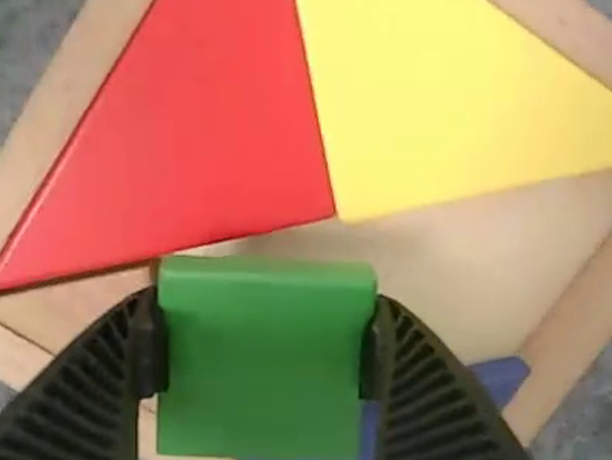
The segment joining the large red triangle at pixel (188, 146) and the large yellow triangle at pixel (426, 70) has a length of 4.7 centimeters.
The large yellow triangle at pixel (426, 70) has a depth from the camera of 12.9 centimeters.
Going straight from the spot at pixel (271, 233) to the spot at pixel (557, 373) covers 6.5 centimeters.
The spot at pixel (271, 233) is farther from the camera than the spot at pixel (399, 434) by 4.6 centimeters.
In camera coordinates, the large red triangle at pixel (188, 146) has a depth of 12.7 centimeters.
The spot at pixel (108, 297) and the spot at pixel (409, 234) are 6.2 centimeters apart.
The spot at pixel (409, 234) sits 14.4 centimeters from the camera.
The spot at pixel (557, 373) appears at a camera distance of 14.5 centimeters.
